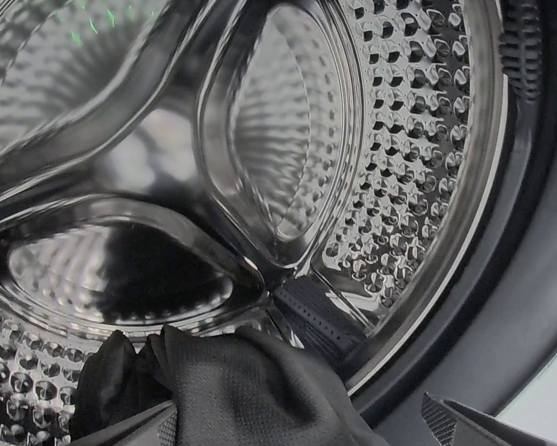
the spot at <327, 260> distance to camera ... 14.2 inches
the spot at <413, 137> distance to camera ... 10.1 inches
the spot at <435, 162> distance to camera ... 9.3 inches
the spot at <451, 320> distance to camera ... 4.6 inches
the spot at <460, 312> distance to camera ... 4.5 inches
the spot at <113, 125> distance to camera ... 7.3 inches
